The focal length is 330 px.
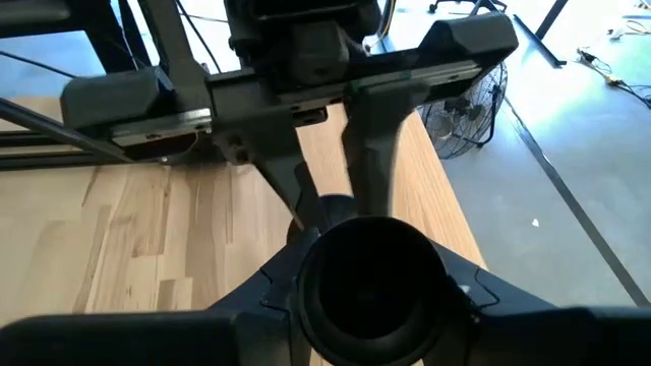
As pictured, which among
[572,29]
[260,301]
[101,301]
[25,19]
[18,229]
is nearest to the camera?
[260,301]

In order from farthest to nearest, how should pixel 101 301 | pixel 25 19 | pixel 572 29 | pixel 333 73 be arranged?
pixel 572 29 → pixel 25 19 → pixel 101 301 → pixel 333 73

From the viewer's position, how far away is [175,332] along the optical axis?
0.04 m

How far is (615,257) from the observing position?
1578 millimetres

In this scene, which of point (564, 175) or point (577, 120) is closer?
point (564, 175)

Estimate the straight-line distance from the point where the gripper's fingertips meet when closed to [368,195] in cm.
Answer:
4.6

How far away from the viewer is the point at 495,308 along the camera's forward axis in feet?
0.19

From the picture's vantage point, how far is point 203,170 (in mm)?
586

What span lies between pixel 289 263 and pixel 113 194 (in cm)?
57.6

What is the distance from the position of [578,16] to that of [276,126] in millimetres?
4085

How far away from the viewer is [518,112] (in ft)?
7.14

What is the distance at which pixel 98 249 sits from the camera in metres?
0.48

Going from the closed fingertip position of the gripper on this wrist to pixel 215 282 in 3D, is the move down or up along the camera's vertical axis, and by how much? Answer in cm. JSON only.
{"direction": "down", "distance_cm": 12.4}

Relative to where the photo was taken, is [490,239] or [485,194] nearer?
[490,239]

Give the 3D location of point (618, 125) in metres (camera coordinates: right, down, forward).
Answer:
(1.924, -0.387, 2.181)

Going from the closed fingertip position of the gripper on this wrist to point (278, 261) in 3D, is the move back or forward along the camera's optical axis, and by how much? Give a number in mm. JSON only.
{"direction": "back", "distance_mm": 30}

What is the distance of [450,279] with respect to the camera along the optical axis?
69 millimetres

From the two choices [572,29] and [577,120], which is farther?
[572,29]

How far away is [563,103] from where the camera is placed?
89.88 inches

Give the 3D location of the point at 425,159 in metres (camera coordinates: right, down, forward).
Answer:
(0.129, -0.033, 0.452)

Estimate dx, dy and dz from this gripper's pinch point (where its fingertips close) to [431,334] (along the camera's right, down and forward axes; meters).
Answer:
(0.012, 0.016, -0.034)

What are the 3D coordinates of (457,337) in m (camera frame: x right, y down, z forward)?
(0.025, 0.031, 0.066)

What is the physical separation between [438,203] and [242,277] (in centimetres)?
29.5

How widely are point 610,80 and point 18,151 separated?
132.76 inches

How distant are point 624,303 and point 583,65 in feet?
6.59

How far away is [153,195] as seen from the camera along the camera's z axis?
0.54 m

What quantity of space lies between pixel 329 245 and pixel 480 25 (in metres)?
0.12
